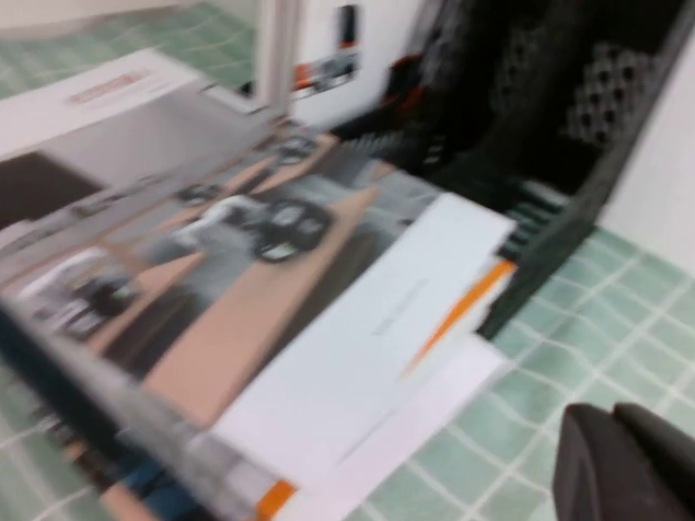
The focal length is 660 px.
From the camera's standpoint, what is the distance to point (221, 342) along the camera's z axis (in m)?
0.27

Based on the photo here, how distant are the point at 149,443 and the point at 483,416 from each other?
21.7 centimetres

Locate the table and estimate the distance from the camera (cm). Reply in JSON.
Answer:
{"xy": [543, 360], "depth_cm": 46.1}

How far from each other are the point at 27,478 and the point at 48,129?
0.18 m

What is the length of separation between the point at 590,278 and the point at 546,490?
0.22m

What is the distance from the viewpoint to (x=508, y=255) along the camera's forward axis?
39.6 centimetres

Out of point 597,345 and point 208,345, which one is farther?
point 597,345

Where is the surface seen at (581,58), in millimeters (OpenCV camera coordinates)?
(198, -171, 569)

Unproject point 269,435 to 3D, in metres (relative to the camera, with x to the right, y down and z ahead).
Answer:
(-0.028, 0.064, 0.241)

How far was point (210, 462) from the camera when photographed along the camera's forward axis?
23.8cm

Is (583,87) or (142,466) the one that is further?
(583,87)

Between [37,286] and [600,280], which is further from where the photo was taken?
[600,280]

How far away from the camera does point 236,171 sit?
372mm

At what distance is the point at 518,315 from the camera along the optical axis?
49.4cm

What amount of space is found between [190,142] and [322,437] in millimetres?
211

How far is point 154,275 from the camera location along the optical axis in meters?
0.29

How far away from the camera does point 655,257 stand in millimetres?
586

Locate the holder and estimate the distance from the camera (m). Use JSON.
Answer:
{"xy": [566, 139], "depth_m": 0.607}

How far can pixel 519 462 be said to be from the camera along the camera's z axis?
390 millimetres
